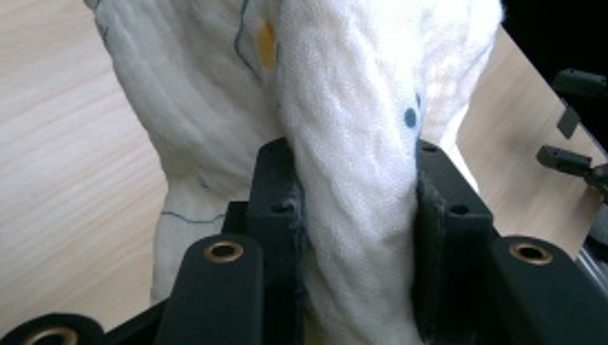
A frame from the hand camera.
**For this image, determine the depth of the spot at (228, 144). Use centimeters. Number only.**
10.3

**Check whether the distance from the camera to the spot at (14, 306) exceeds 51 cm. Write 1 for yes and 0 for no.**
0

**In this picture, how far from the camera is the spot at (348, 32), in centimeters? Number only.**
7.9

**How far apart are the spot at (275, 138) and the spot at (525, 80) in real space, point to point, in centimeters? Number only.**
51.8

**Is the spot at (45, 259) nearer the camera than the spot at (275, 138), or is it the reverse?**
spot at (275, 138)

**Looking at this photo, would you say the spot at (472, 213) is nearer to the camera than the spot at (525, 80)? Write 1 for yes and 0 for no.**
1

